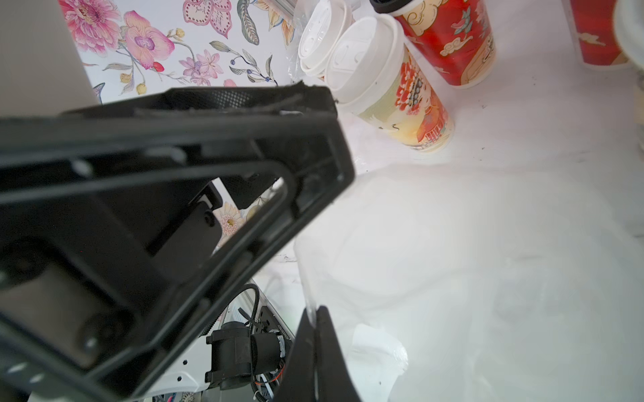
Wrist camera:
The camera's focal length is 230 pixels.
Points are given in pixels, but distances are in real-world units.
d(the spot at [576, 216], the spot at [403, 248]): 6.6 inches
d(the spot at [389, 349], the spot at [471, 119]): 11.8 inches
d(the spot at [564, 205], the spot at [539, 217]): 0.8 inches
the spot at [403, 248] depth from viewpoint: 12.4 inches
